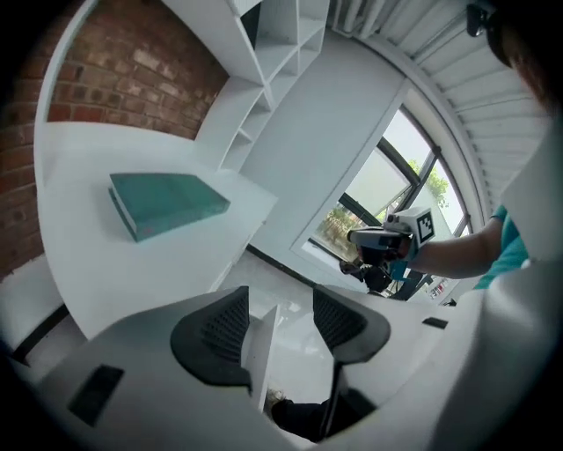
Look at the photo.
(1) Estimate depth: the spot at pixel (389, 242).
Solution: 224 mm
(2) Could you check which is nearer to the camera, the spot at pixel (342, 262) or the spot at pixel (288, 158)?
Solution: The spot at pixel (288, 158)
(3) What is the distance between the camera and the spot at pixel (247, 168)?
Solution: 1208 mm
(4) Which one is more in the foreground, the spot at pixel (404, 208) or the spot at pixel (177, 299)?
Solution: The spot at pixel (177, 299)
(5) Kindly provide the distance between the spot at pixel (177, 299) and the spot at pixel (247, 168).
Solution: 1266 mm
